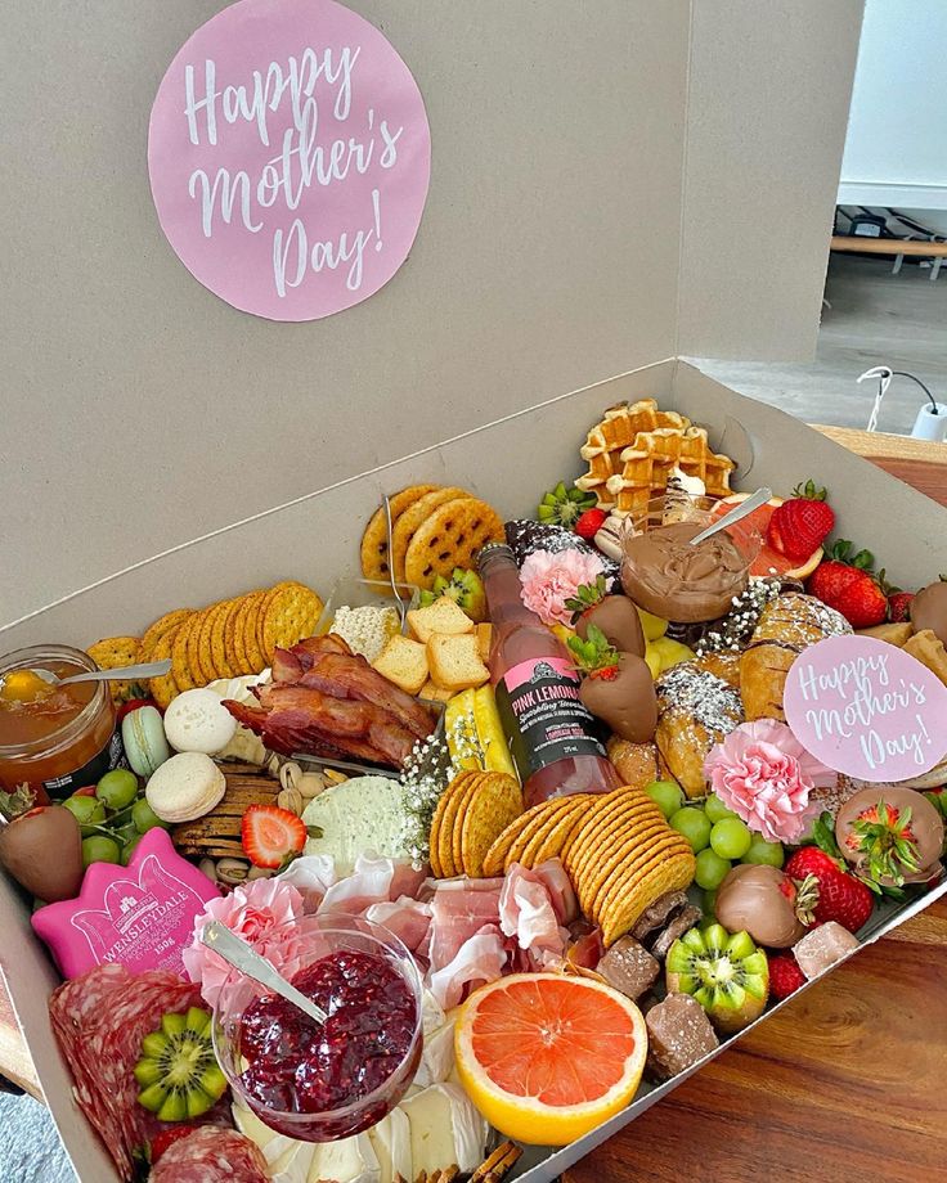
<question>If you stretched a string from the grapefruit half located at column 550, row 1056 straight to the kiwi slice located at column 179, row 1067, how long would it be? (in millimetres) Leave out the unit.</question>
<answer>182</answer>
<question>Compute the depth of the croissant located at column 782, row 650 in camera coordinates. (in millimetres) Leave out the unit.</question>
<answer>846</answer>
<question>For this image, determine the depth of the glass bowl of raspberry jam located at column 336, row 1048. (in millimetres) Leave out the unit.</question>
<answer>620</answer>
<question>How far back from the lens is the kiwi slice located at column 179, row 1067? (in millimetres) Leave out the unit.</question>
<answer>673</answer>
